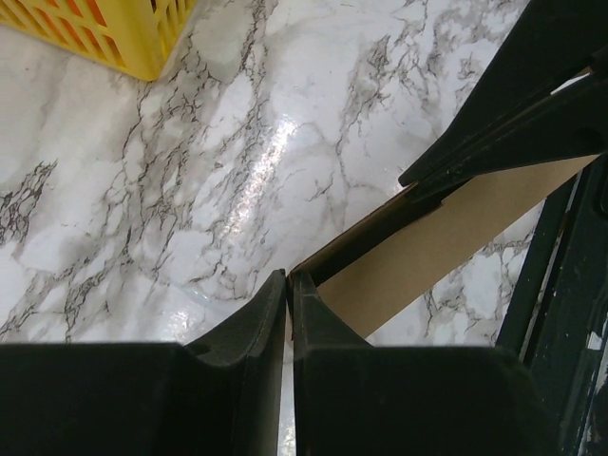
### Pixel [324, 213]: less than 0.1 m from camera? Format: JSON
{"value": false}

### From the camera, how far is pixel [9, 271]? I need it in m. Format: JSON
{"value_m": 0.253}

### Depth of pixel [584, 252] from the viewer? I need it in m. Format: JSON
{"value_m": 0.350}

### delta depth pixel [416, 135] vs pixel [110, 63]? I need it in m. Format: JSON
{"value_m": 0.062}

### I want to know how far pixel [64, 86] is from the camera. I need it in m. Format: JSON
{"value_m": 0.285}

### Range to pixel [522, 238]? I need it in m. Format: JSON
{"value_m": 0.339}

